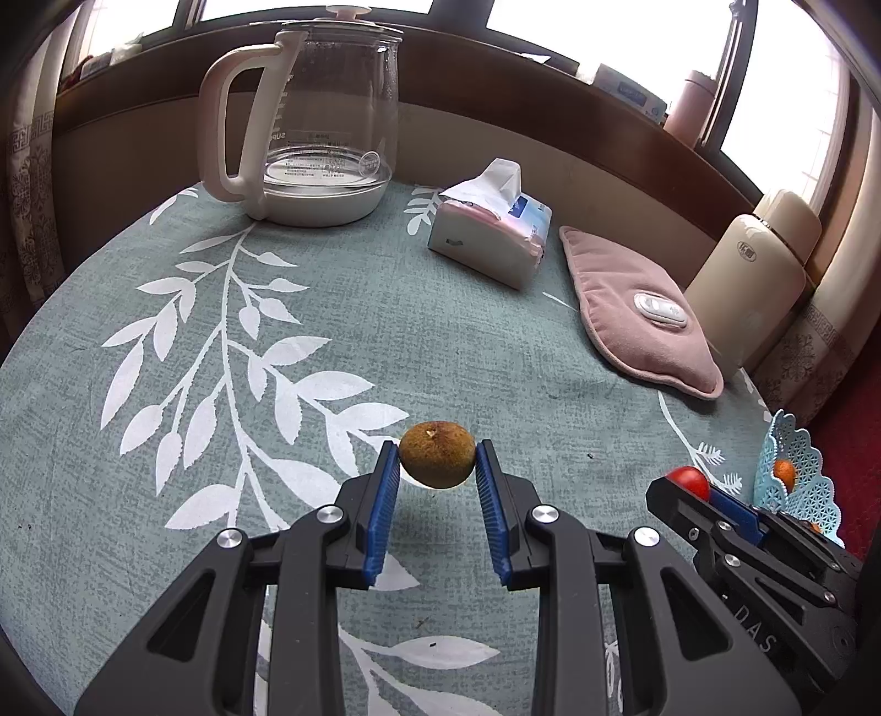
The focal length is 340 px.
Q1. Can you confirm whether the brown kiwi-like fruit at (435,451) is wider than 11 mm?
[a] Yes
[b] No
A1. [a] Yes

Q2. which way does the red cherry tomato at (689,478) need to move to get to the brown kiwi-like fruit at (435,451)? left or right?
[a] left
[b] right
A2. [a] left

